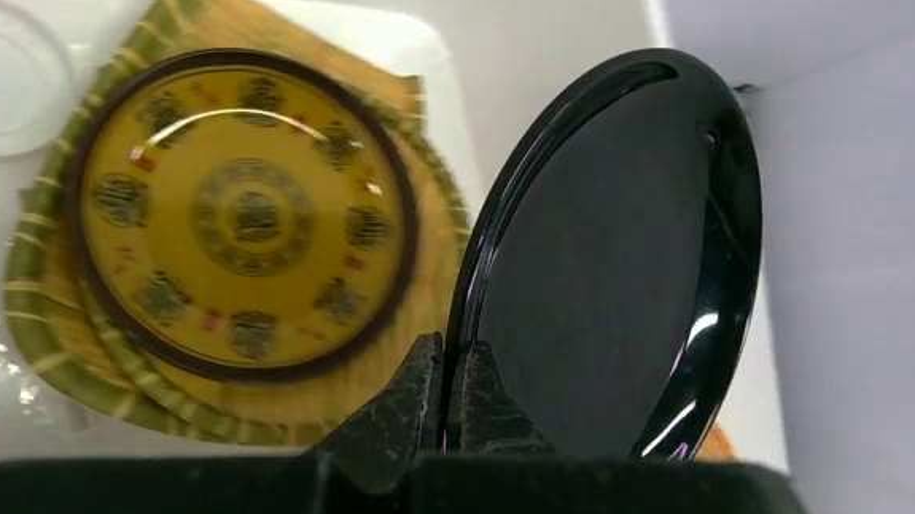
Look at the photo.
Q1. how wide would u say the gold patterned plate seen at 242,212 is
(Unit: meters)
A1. Around 0.149m, I'd say.

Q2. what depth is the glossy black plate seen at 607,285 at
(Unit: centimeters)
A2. Roughly 18.8cm from the viewpoint.

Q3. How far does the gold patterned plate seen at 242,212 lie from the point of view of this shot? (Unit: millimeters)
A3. Looks like 283mm.

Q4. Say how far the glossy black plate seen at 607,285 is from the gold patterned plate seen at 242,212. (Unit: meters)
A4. Straight line: 0.177m.

